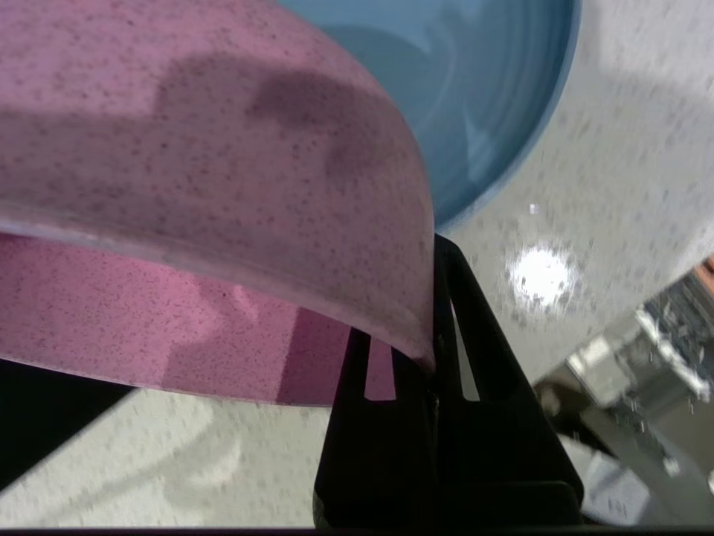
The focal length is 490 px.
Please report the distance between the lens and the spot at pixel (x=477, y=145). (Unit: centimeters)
Roughly 18.7cm.
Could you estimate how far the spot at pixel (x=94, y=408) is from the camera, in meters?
Maybe 0.223m.
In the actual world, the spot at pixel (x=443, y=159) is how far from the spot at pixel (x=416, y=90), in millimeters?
~31mm
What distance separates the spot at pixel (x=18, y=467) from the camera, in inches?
Somewhere near 9.0in.
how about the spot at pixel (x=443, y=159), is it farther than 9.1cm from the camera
yes
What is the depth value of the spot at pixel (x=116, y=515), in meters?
Estimated at 0.231m.
